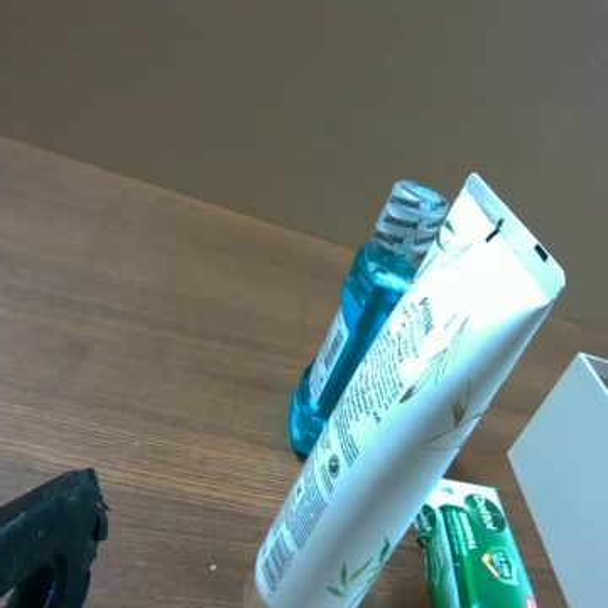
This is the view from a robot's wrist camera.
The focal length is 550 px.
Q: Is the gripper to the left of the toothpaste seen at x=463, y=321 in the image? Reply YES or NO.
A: YES
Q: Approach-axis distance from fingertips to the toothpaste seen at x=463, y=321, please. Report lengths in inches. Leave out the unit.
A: 2.4
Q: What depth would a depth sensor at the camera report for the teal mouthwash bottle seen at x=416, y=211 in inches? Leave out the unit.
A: 11.2
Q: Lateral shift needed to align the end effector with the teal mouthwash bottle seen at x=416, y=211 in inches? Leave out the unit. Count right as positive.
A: 1.0
